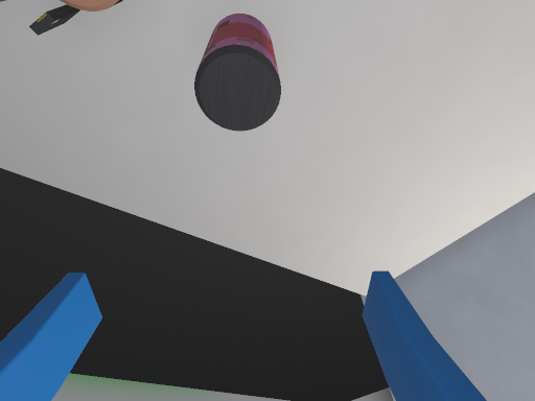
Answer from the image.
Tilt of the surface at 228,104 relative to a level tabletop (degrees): 0
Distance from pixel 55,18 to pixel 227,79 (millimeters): 167
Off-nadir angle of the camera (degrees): 43
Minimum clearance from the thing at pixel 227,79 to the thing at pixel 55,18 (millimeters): 124
